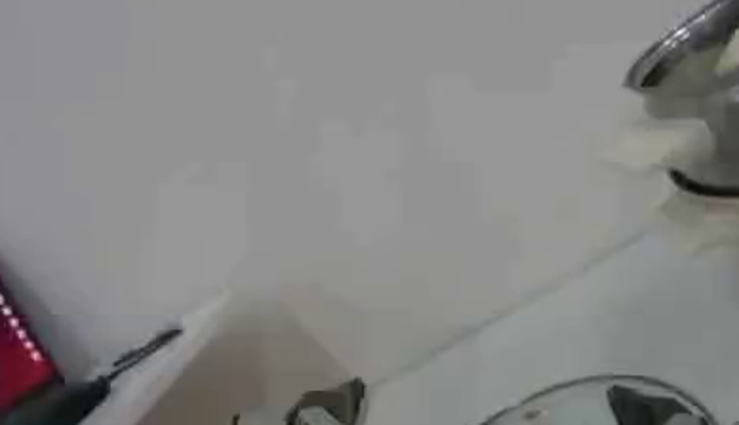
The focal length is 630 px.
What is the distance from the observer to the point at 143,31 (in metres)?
0.74

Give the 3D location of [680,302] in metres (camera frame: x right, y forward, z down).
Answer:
(0.287, 0.543, 0.082)

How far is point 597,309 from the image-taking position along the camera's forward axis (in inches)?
24.66

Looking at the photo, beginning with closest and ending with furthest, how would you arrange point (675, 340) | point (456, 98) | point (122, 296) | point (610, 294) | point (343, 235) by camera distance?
point (675, 340) < point (610, 294) < point (456, 98) < point (343, 235) < point (122, 296)

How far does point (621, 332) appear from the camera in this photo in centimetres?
56.0

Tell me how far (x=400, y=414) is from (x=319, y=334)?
16.1 centimetres

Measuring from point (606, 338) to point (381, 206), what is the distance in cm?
29.8

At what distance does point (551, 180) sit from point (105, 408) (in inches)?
19.80

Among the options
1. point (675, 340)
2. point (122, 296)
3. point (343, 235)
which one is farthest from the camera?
point (122, 296)

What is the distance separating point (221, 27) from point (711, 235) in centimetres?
56.1

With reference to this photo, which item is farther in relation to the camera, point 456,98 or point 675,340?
point 456,98

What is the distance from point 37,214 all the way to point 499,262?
56.2 cm

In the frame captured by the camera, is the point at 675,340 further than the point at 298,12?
No

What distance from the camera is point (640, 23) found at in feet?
2.11

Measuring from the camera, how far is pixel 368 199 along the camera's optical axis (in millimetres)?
744

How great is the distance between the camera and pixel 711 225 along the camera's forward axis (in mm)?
353

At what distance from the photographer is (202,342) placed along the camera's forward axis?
66.8 cm

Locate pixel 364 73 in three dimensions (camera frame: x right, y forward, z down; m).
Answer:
(-0.002, 0.708, -0.152)

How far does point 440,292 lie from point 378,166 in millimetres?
168

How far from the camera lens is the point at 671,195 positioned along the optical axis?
41.0 cm

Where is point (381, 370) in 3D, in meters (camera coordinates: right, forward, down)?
(0.018, 0.795, 0.200)

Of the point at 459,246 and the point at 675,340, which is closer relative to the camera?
the point at 675,340

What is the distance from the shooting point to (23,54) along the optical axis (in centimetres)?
77.5
